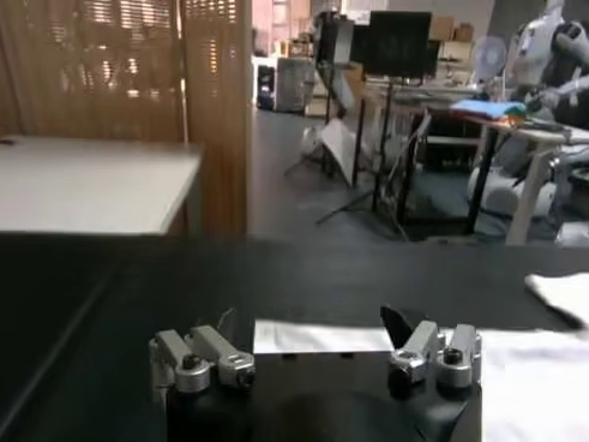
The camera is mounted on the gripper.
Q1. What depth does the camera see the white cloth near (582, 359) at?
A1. roughly 39.2 centimetres

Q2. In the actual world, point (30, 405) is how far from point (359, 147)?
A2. roughly 320.5 centimetres

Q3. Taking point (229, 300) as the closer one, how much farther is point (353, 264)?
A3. roughly 8.5 centimetres

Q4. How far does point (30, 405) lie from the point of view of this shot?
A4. roughly 31.3 centimetres

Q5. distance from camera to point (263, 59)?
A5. roughly 634.7 centimetres

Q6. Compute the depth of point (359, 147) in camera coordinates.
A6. roughly 333.1 centimetres

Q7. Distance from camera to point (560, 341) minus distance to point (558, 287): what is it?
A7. roughly -9.9 centimetres

